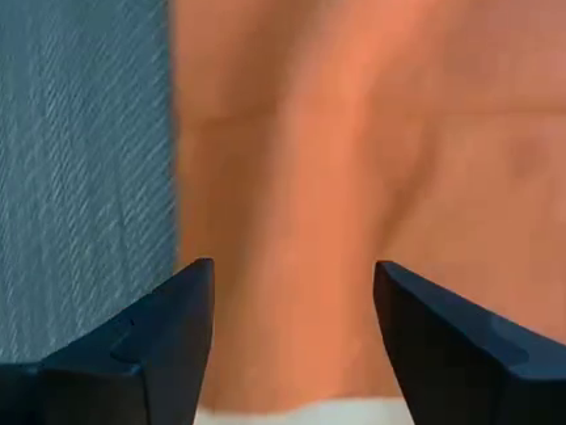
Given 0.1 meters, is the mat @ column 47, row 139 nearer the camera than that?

Nope.

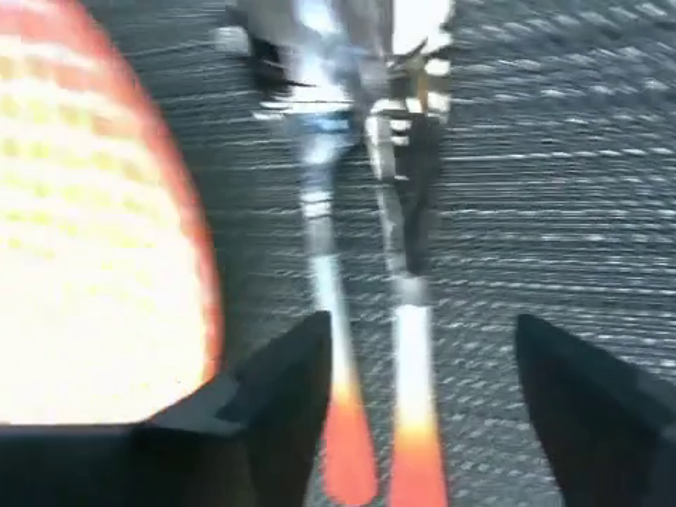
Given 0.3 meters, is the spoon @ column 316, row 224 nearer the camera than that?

Yep.

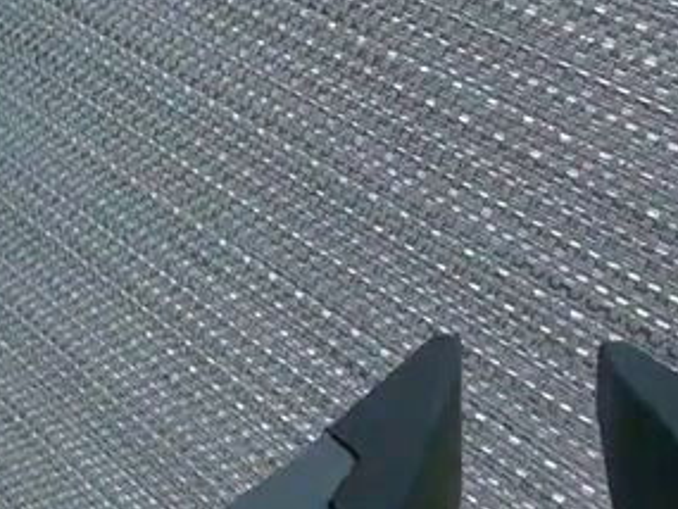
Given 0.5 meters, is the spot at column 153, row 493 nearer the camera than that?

Yep.

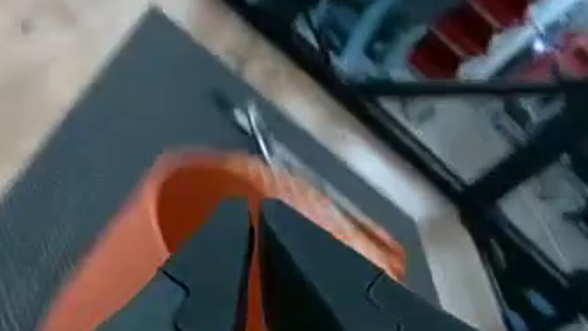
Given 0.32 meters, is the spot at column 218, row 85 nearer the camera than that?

Nope.

